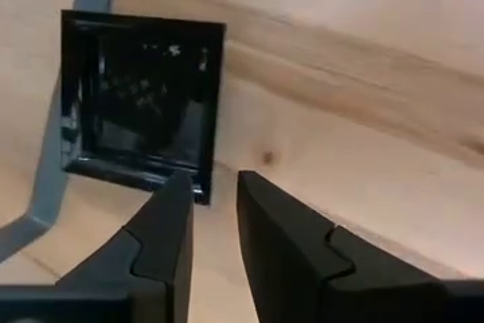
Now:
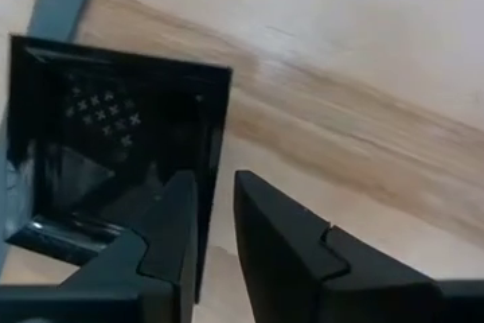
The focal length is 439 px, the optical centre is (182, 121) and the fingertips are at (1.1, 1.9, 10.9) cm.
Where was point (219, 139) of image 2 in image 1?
[218, 79]
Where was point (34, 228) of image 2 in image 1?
[84, 161]
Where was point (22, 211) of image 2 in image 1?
[74, 148]
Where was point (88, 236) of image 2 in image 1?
[128, 166]
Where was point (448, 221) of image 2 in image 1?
[399, 130]
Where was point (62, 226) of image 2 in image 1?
[106, 159]
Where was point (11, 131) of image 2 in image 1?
[63, 87]
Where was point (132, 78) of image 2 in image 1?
[151, 37]
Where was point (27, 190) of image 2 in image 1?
[77, 130]
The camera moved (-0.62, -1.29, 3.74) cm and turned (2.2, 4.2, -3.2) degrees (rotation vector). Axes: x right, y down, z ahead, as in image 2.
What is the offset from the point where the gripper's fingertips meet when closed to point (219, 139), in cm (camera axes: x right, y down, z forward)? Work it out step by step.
Match in image 1: (218, 79)
Lens distortion: small
With the camera's turn undone = (218, 79) rotated by (-2.2, -4.2, 3.2) degrees = (187, 97)
Disparity in y = 97 − 139 = -42 px
Pixels from centre = 97 − 121 = -24 px
Depth = (focal length × move down − pixels from centre × move ahead) ÷ disparity = (439 × (-1.29) − (-24) × 3.74) ÷ (-42) = (-566.31 − (-89.76)) ÷ (-42) = -476.55 ÷ (-42) = 11.3 cm
Right of the camera = (x − centre x) × depth ÷ focal length = (219 − 182) × 11.3 ÷ 439 = 1.0 cm
Down from the camera = (y − centre y) × depth ÷ focal length = (139 − 121) × 11.3 ÷ 439 = 0.5 cm
Offset = (right, down, depth) − fingertips = (1.0, 0.5, 11.3) − (1.1, 1.9, 10.9) = (-0.1, -1.4, 0.4) cm
Between the fingers? maybe
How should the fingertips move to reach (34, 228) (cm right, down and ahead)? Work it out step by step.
Match in image 1: (84, 161)
Lens distortion: small
With the camera's turn undone = (84, 161) rotated by (-2.2, -4.2, 3.2) degrees = (47, 172)
Disparity in y = 172 − 228 = -56 px
Pixels from centre = 172 − 121 = 51 px
Depth = (focal length × move down − pixels from centre × move ahead) ÷ disparity = (439 × (-1.29) − 51 × 3.74) ÷ (-56) = (-566.31 − 190.74) ÷ (-56) = -757.05 ÷ (-56) = 13.5 cm
Right of the camera = (x − centre x) × depth ÷ focal length = (34 − 182) × 13.5 ÷ 439 = -4.6 cm
Down from the camera = (y − centre y) × depth ÷ focal length = (228 − 121) × 13.5 ÷ 439 = 3.3 cm
Offset = (right, down, depth) − fingertips = (-4.6, 3.3, 13.5) − (1.1, 1.9, 10.9) = (-5.7, 1.4, 2.6) cm
Between the fingers? no
